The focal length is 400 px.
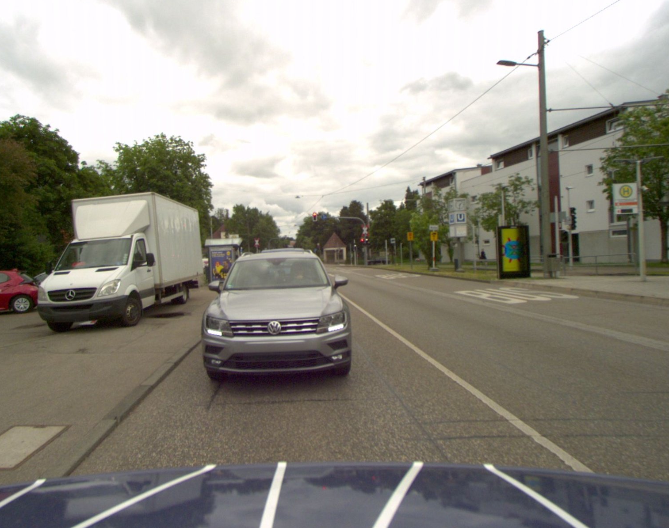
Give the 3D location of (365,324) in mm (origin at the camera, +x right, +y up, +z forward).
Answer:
(623, -1416, 9554)

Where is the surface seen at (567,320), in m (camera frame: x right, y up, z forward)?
(5.17, -1.29, 9.97)

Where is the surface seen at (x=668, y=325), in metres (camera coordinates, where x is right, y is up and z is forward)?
(6.45, -1.21, 8.89)

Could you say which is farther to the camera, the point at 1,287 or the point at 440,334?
the point at 1,287

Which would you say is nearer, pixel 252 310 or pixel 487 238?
pixel 252 310

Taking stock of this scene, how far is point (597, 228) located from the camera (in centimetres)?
3302

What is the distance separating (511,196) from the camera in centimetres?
4148

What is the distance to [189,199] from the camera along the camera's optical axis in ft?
150

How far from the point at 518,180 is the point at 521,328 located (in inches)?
1270

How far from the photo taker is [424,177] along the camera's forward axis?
5117 cm

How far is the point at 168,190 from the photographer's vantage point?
1737 inches

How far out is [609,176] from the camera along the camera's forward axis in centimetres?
3185

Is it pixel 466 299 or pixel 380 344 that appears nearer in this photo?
pixel 380 344

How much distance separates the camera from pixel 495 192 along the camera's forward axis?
40.2 meters

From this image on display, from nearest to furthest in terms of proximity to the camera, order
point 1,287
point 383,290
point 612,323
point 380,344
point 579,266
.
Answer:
point 380,344 → point 612,323 → point 1,287 → point 383,290 → point 579,266

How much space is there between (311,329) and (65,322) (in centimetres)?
634

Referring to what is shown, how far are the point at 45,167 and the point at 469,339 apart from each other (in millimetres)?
23831

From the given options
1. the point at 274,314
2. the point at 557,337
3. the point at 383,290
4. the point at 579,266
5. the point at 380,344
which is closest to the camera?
the point at 274,314

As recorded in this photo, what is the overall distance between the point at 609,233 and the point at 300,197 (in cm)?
2679

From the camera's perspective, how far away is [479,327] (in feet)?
30.5

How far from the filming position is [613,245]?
3182 cm

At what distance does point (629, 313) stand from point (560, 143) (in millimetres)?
29747

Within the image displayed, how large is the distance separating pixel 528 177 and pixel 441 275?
18256 mm
